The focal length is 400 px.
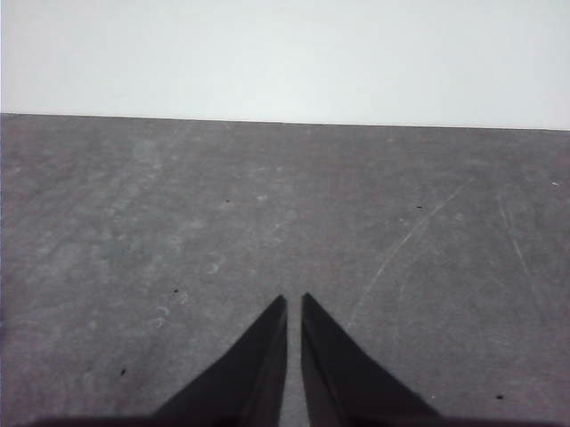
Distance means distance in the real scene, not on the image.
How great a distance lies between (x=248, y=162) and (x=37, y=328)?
1.107ft

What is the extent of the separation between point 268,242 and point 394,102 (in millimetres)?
401

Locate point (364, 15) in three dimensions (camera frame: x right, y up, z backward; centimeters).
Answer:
(11.0, 29.9, -61.2)

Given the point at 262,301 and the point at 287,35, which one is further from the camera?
the point at 287,35

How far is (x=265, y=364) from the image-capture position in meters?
0.082

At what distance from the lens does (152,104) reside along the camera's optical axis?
698 millimetres

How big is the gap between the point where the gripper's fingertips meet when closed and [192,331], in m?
0.206

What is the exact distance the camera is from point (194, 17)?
2.049 ft

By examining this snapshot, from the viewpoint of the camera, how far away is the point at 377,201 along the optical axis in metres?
0.483

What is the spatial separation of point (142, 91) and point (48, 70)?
0.157 meters

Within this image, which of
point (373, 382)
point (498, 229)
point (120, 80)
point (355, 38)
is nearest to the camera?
point (373, 382)

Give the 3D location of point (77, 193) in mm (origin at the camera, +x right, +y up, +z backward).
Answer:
(-257, 23, -482)

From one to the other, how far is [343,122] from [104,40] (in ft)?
1.350

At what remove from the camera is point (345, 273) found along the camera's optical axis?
36.6 centimetres

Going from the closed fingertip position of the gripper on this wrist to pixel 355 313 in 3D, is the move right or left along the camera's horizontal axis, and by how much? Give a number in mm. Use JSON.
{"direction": "right", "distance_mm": 50}

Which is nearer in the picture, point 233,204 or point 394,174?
point 233,204

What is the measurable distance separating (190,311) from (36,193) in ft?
0.958

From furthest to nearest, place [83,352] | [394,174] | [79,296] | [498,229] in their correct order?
[394,174] > [498,229] > [79,296] > [83,352]

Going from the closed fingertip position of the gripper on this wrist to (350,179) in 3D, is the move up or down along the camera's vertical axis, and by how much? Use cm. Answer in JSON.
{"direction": "up", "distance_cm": 7.4}

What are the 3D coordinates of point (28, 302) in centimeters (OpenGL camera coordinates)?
(-21.2, -7.2, -32.5)

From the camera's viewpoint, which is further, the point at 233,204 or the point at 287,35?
the point at 287,35

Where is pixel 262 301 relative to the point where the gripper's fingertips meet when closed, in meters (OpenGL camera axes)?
(-0.026, -0.044, -0.211)

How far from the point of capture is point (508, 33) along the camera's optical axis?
2.008 feet

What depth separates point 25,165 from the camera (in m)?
0.545

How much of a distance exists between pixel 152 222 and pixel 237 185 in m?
0.120

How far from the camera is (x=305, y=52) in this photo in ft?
2.110

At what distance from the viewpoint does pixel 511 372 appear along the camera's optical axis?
11.04 inches
